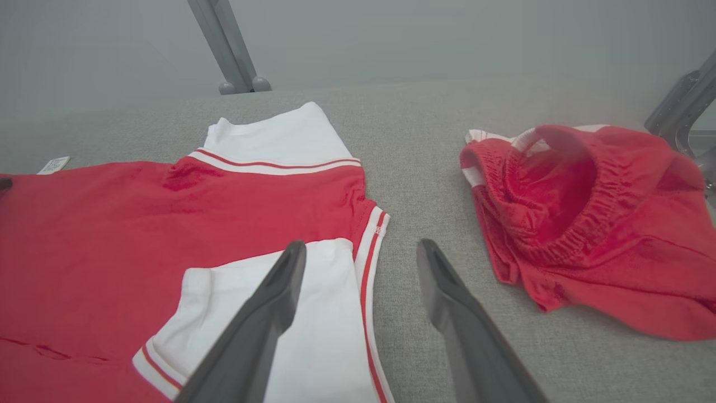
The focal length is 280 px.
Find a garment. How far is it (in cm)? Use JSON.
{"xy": [600, 233], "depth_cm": 15.4}
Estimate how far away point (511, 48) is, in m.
0.534
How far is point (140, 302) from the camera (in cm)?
19.1
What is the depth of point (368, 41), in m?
0.548
